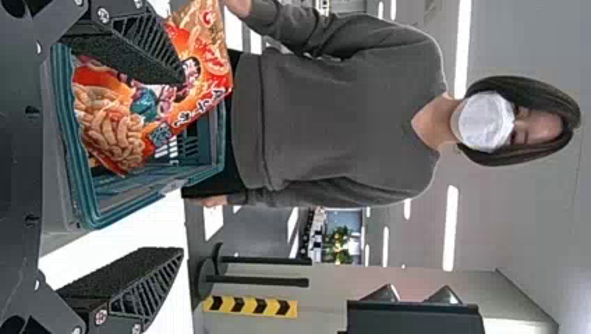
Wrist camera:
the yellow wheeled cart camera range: Yellow wheeled cart not found.
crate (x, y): (89, 209)
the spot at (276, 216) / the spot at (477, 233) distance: 3.4 m.
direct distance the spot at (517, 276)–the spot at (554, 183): 0.9 m.
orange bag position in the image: (114, 128)
